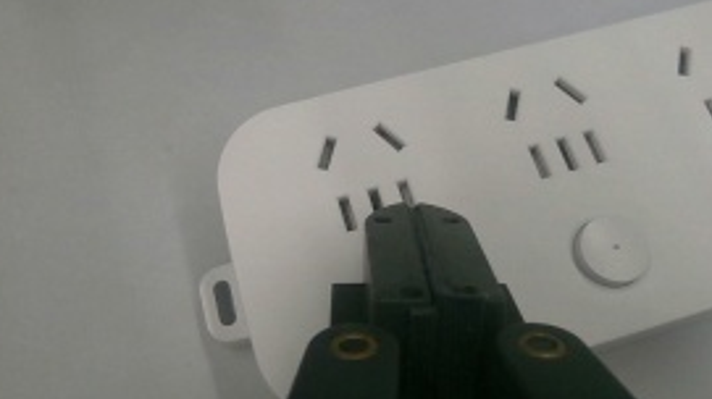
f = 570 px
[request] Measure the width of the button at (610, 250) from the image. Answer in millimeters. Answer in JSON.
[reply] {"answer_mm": 15}
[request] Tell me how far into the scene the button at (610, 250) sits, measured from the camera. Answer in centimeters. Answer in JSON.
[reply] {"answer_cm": 11.3}
